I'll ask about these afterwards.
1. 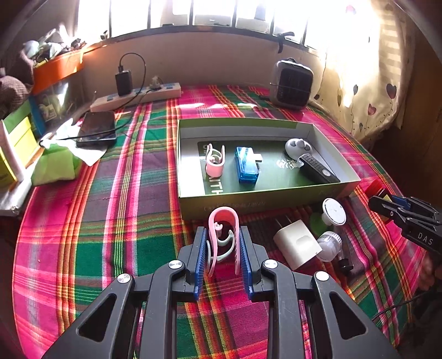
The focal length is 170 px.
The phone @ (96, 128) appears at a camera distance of 9.4 inches.
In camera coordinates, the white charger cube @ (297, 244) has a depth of 5.3 inches.
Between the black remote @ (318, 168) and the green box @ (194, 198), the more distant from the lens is the black remote.
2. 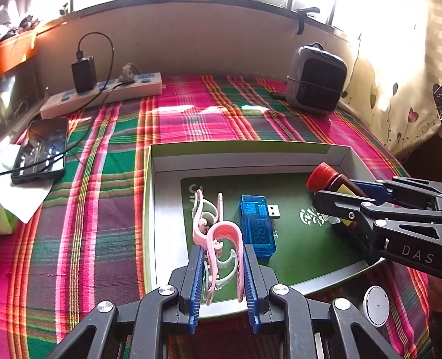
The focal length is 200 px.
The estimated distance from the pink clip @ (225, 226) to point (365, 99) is 26.0 inches.
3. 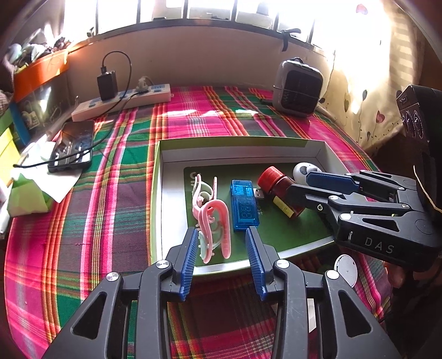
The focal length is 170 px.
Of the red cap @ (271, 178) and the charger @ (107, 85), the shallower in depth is the red cap.
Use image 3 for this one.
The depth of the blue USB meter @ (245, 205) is 6.2 inches.
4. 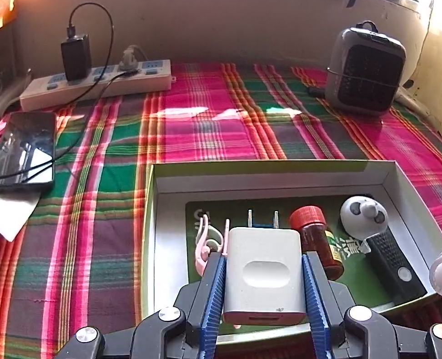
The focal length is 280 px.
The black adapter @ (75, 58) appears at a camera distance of 14.1 inches.
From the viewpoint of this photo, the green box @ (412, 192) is 8.9 inches away.
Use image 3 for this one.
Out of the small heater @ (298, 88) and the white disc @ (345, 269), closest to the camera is the white disc.
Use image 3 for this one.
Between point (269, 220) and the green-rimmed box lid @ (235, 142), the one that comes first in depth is point (269, 220).
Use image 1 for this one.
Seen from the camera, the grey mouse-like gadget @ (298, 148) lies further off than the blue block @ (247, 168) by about 1.6 inches.
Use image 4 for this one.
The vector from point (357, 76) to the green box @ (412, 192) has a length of 8.3 inches.
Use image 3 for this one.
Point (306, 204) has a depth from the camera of 5.1 inches.
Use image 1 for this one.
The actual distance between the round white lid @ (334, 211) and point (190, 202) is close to 5.7 inches.
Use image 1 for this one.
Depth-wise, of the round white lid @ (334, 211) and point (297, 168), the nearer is the round white lid @ (334, 211).
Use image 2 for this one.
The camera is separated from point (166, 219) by 6.4 inches.
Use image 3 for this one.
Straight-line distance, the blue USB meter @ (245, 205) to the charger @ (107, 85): 15.4 inches.
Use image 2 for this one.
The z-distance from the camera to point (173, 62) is 17.3 inches.
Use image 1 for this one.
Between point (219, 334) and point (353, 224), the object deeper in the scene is point (353, 224).
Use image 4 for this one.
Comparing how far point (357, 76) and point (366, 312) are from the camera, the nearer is point (366, 312).
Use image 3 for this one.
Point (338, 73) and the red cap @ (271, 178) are 23.8 inches apart.
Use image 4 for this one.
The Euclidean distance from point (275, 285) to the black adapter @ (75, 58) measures 16.6 inches.
